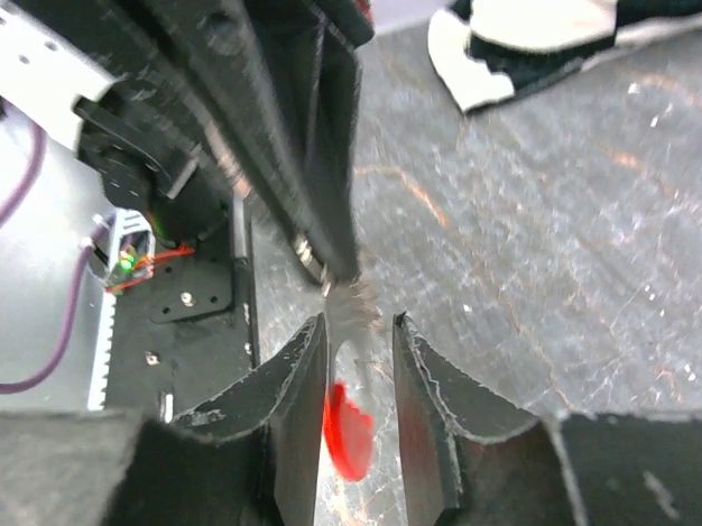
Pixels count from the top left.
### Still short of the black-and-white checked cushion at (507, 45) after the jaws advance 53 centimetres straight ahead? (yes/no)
no

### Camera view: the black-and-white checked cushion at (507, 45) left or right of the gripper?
right

